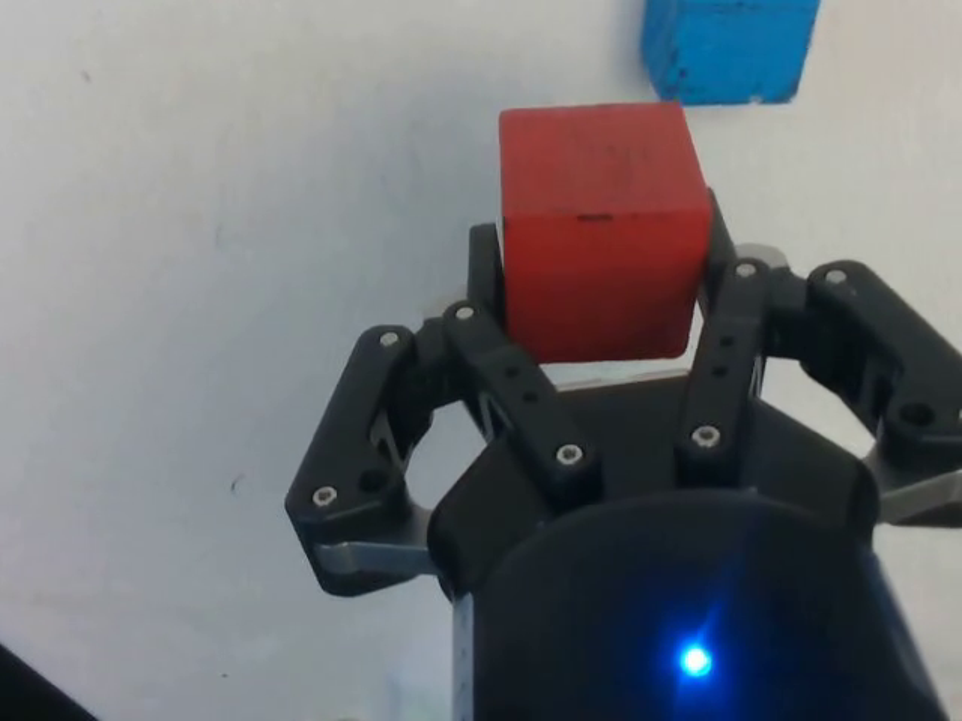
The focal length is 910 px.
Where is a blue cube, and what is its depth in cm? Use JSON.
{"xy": [728, 48], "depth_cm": 32.3}
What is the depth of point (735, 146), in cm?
40.4
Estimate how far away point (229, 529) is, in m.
0.564
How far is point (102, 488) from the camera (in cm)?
53.4
